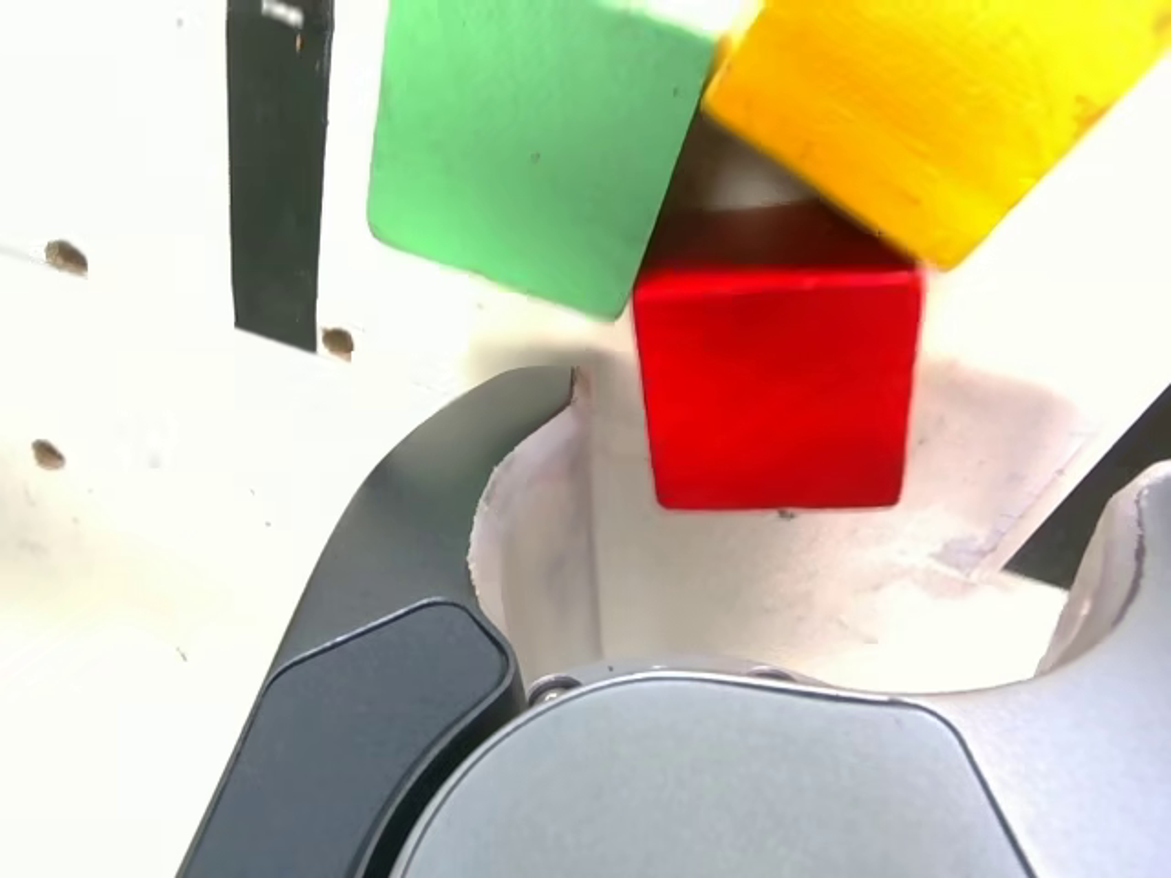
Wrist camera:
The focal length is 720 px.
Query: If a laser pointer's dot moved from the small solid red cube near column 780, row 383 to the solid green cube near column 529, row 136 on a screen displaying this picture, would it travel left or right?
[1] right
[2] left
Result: 2
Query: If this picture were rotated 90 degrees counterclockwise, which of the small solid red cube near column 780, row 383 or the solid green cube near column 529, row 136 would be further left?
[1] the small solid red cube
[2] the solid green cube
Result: 2
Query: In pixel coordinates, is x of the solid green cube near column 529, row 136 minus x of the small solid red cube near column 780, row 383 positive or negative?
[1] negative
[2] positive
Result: 1
